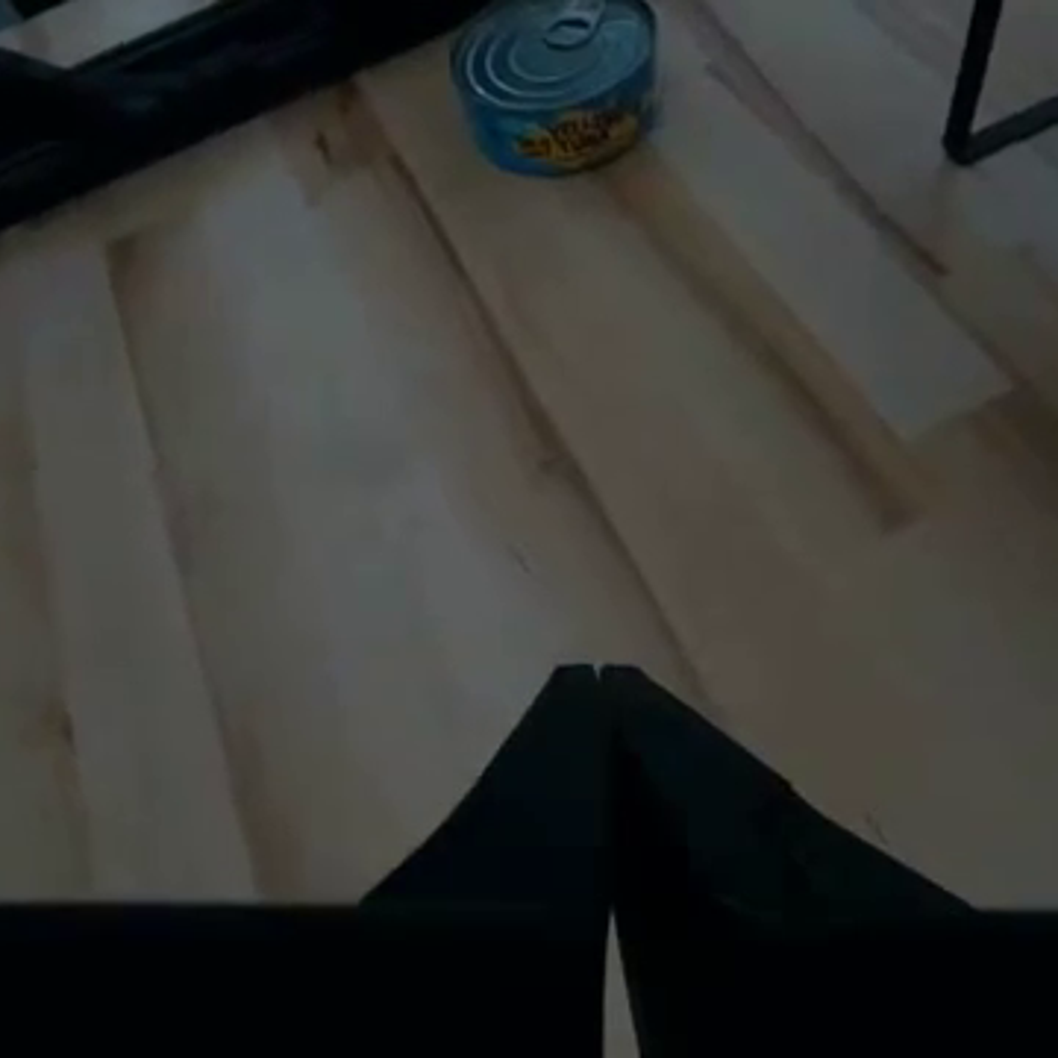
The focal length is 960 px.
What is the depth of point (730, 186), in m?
0.375
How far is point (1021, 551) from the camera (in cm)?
27.6
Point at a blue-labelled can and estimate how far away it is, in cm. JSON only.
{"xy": [553, 57], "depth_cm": 38.4}
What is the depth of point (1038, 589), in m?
0.269
